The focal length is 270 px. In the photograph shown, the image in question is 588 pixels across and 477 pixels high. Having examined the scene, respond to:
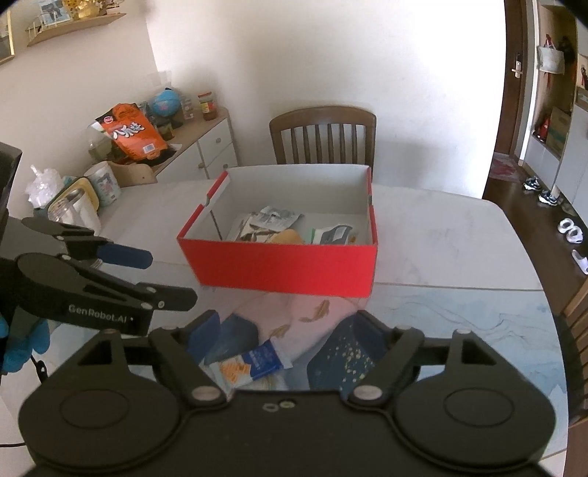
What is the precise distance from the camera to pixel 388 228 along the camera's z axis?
1.601 feet

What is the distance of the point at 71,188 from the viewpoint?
0.564 metres

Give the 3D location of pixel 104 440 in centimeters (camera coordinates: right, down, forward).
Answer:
(-3.6, 3.7, 3.3)

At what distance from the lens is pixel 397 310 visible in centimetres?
36.2

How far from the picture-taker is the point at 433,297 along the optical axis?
1.206ft

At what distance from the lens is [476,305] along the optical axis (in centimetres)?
34.0

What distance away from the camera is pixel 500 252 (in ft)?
1.322

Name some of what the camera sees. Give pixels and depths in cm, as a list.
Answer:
- teal-edged pack (333, 235): 42.3 cm

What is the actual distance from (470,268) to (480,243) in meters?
0.078

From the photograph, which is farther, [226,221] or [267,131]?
[267,131]

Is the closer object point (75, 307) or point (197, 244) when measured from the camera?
point (75, 307)

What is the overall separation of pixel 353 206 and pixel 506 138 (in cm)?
293.3

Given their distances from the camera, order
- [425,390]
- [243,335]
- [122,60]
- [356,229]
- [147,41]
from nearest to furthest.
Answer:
[425,390]
[243,335]
[356,229]
[122,60]
[147,41]

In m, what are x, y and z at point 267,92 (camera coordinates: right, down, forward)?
(-0.094, -0.700, 1.074)

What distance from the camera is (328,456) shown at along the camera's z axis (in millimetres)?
38

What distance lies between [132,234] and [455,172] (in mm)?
1340

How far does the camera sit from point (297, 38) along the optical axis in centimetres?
86.9

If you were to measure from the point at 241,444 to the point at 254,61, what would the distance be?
127.3 cm
